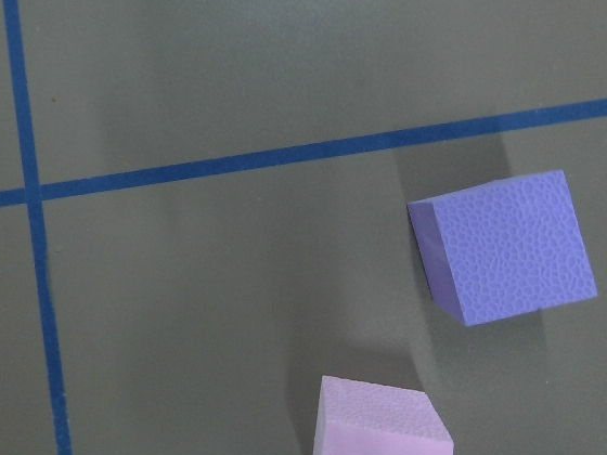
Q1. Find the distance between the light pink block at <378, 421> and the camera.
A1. 24.2 centimeters

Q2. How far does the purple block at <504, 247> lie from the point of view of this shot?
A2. 22.9 centimeters

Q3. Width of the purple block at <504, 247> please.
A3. 7.7 centimeters

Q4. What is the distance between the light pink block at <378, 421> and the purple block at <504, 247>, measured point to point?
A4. 10.3 centimeters

